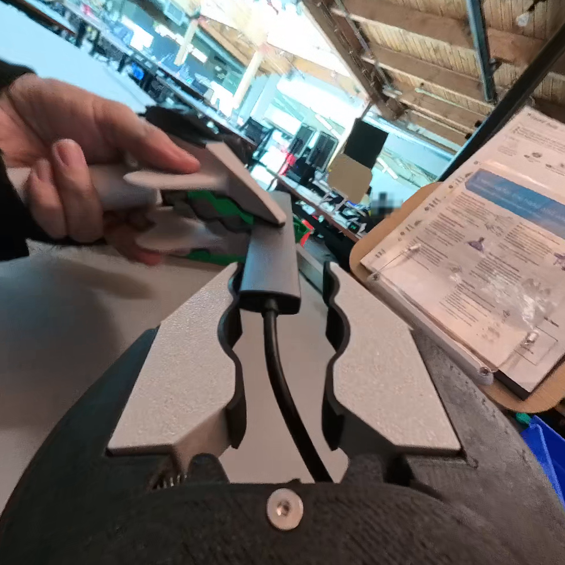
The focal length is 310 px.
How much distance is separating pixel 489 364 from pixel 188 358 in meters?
0.443

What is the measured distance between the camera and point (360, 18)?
5.109 meters

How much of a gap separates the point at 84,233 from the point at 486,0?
5.328 metres

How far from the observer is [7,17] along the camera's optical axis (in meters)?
1.040

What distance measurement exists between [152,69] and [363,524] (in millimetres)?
5074

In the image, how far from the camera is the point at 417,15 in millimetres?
4607

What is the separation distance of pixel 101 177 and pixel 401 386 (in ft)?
0.614

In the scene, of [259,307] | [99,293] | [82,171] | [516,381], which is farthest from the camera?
[516,381]

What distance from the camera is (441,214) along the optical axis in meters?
0.517

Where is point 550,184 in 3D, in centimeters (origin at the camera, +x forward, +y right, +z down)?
(49.7, 42.5, -15.5)

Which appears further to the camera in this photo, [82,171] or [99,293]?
[99,293]

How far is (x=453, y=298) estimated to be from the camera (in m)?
0.452

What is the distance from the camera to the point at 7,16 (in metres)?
1.083

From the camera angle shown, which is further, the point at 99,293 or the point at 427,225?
the point at 427,225

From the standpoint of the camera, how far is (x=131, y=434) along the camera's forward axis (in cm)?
6.3

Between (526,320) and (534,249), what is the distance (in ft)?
0.365

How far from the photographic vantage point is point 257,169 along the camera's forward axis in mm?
4675

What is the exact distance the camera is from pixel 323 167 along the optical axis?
2940mm

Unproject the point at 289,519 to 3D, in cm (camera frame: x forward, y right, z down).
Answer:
(5.0, 0.1, 3.9)

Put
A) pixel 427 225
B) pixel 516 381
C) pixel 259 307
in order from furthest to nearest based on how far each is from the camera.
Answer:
1. pixel 427 225
2. pixel 516 381
3. pixel 259 307

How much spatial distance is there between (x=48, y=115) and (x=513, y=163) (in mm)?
637

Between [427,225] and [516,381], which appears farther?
[427,225]

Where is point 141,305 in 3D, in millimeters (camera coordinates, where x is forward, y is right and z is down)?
(288, -131, 21)
